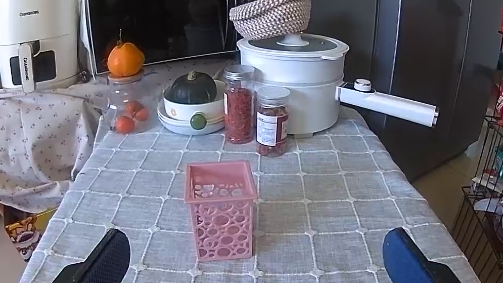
**Question:** In this gripper camera view, is the pink basket at pixel column 228, row 230 narrow enough to fit between fingers that open to 99 mm?
**Answer:** Yes.

**Question:** Across the image, toward the pink basket at pixel column 228, row 230, which way does the white rice cooker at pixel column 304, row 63 need to go? Left or right?
**Answer:** left

**Question:** To be at the pink basket at pixel column 228, row 230, must the white rice cooker go farther from the camera or closer to it?
**Answer:** closer

